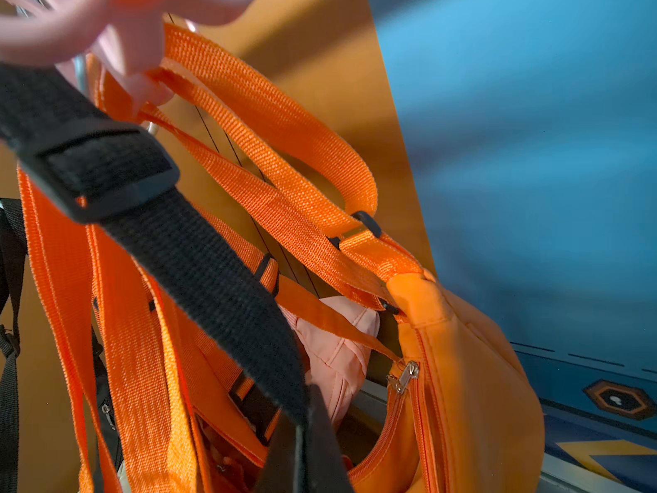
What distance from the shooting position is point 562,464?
0.36 meters

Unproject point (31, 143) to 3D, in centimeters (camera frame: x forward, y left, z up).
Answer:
(4.7, 5.6, 1.8)

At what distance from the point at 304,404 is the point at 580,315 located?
28.8cm

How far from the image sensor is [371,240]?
0.14 metres

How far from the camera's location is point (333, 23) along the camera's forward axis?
9.19 inches

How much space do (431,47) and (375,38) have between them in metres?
0.04

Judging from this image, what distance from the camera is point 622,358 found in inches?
10.42

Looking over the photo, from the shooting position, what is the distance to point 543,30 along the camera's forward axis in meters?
0.18

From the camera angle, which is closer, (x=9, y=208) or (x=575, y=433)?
(x=9, y=208)

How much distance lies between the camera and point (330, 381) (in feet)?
0.98

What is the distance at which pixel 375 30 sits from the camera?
0.722ft

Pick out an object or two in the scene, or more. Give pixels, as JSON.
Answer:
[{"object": "black strap", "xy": [180, 247]}]

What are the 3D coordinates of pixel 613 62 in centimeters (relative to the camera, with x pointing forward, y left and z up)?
(17.2, -16.0, 9.7)

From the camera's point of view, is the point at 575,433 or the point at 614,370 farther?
the point at 575,433

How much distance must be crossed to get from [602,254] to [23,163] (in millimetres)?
318

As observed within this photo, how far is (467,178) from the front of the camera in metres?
0.25

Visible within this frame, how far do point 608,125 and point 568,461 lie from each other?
372 millimetres

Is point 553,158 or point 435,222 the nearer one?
point 553,158
